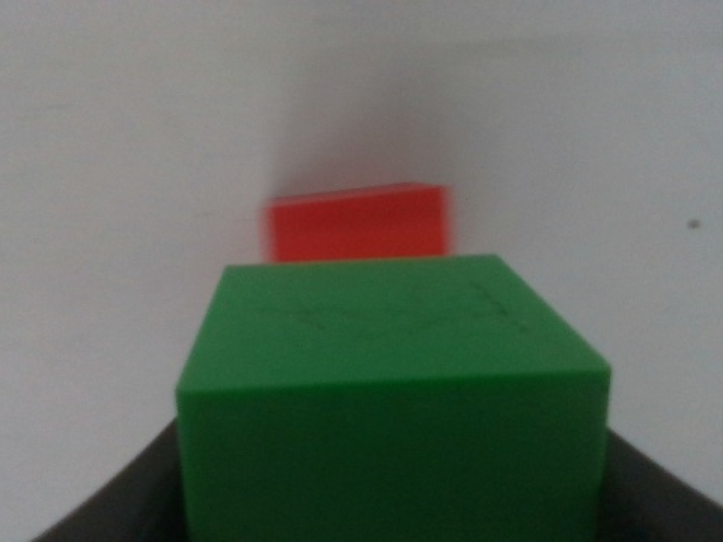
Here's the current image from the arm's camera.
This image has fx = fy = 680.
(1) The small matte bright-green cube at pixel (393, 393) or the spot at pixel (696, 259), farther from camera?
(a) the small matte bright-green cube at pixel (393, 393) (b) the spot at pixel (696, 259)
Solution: b
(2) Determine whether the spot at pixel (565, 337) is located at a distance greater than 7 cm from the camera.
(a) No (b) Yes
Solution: b
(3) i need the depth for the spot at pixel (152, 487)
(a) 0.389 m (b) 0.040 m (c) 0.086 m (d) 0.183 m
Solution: c
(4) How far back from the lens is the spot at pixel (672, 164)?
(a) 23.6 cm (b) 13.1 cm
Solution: a
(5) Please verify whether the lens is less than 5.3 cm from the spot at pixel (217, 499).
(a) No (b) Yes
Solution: a
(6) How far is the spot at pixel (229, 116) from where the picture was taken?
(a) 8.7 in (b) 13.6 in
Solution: a
